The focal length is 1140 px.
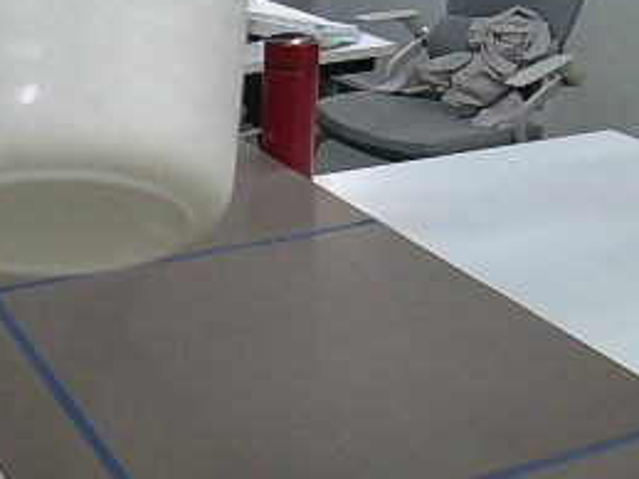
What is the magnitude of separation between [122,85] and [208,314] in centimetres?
74.6

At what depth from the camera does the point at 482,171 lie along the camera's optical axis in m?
1.629

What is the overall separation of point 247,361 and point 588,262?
598mm

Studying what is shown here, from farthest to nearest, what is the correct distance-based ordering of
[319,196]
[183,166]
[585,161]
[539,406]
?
1. [585,161]
2. [319,196]
3. [539,406]
4. [183,166]

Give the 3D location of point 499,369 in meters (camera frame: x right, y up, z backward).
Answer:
(0.133, -0.098, -0.885)

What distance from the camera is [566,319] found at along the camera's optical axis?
1.208 metres

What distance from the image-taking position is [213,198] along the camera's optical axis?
22.0 cm

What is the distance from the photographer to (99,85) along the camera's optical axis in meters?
0.198

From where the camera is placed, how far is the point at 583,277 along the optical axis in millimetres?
1304

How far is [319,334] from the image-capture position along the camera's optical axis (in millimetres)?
918

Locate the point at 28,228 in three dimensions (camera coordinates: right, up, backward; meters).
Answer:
(-0.056, 0.002, -0.217)

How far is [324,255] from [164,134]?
2.832 feet

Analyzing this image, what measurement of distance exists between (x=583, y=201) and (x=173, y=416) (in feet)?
2.871

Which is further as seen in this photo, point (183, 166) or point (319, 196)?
point (319, 196)

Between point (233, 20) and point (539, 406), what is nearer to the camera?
point (233, 20)

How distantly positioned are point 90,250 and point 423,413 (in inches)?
24.11

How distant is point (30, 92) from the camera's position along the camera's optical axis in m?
0.194

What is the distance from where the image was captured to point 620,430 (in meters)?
0.814

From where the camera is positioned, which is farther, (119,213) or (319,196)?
(319,196)

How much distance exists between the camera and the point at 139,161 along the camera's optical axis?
7.96 inches

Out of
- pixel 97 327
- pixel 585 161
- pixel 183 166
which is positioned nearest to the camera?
pixel 183 166

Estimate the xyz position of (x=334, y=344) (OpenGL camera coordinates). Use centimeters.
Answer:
(1.1, -8.2, -90.6)

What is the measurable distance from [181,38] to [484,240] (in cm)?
120.1
